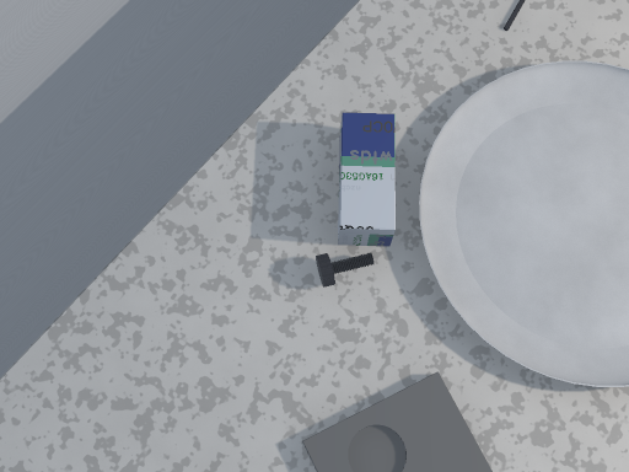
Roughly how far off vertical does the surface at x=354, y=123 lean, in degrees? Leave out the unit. 90
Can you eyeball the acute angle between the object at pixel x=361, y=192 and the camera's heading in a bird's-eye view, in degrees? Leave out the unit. 0
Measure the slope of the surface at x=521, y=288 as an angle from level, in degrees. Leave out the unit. 0
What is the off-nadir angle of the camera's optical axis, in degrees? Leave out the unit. 18
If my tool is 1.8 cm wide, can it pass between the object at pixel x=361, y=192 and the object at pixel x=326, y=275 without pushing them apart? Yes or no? no
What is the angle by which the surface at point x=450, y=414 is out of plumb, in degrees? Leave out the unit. 90
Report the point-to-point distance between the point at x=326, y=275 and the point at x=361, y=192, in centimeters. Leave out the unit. 6.6
